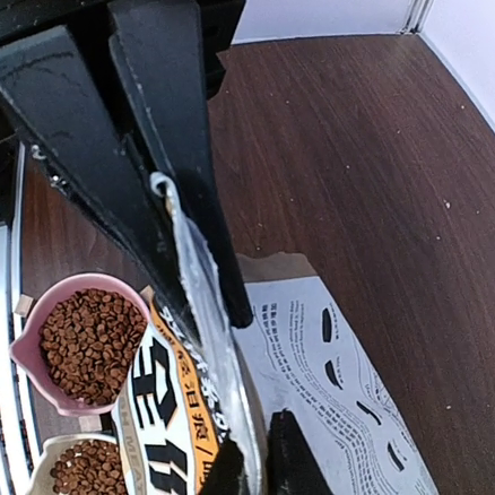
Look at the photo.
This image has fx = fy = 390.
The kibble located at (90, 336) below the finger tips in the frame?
no
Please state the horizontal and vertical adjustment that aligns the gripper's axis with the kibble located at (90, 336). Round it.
left 15 cm / down 13 cm
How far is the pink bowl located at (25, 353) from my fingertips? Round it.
29 cm
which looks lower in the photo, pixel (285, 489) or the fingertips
pixel (285, 489)
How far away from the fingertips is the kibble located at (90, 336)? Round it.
26 cm
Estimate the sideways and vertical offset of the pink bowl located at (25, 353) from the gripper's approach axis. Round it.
left 21 cm / down 13 cm
